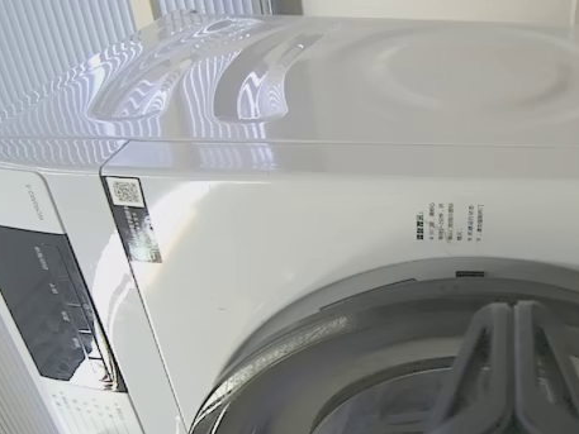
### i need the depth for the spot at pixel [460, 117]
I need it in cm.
46.0 cm.

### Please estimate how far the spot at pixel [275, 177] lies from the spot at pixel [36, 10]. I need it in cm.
108.7 cm.

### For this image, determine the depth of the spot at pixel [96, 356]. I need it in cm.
55.5 cm.

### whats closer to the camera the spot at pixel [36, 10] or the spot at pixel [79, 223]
The spot at pixel [79, 223].

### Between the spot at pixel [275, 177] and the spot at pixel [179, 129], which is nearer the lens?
The spot at pixel [275, 177].

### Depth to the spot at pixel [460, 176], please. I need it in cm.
38.7 cm.

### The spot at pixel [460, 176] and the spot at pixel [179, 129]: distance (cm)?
21.9 cm.

